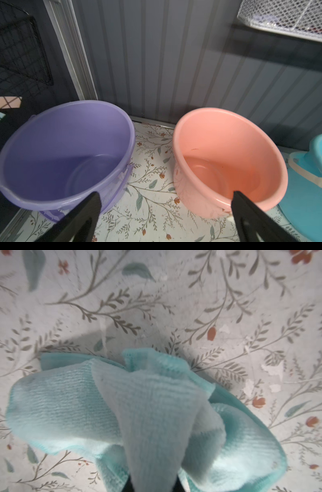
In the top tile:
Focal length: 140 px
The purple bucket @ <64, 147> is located 33.7 centimeters from the end effector's fingertips.
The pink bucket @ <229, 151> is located 33.5 centimeters from the end effector's fingertips.
